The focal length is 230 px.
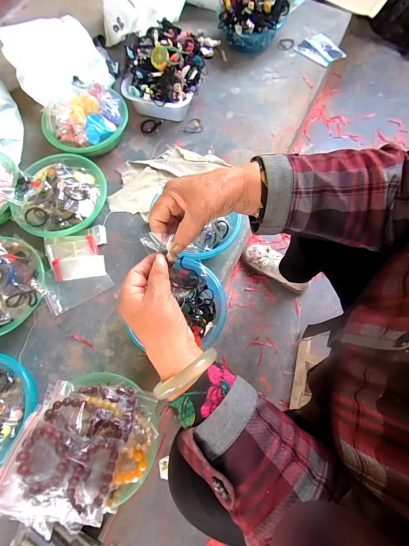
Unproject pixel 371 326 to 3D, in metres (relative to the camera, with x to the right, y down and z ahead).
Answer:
(0.160, 0.052, 0.221)

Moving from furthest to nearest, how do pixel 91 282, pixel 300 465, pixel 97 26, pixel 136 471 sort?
pixel 97 26, pixel 91 282, pixel 136 471, pixel 300 465

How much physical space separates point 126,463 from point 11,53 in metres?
1.147

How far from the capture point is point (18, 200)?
1.949 ft

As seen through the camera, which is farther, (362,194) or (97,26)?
(97,26)

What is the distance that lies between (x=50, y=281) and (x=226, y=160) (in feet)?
1.965

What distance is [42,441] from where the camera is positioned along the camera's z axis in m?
0.339

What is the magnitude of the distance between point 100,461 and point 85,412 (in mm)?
81

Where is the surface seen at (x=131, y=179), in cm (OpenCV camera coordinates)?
(-21.6, -27.1, 68.5)

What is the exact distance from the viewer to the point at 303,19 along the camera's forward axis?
83.9 centimetres

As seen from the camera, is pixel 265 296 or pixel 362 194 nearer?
pixel 362 194

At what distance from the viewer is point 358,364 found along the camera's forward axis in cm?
21.6

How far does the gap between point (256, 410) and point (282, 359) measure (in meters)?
0.550

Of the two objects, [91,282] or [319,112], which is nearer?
[91,282]

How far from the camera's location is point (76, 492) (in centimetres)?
33.8

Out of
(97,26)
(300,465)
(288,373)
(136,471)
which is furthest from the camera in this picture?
(97,26)

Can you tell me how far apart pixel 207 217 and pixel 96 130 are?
0.593 m

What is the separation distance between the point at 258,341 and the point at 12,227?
2.624ft

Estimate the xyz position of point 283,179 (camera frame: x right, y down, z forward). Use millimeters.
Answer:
(86, -102, 260)

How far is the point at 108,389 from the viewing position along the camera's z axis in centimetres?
43.6

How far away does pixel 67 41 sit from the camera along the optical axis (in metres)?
0.772

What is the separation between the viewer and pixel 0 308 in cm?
47.9

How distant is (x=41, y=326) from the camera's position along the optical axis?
0.561 m
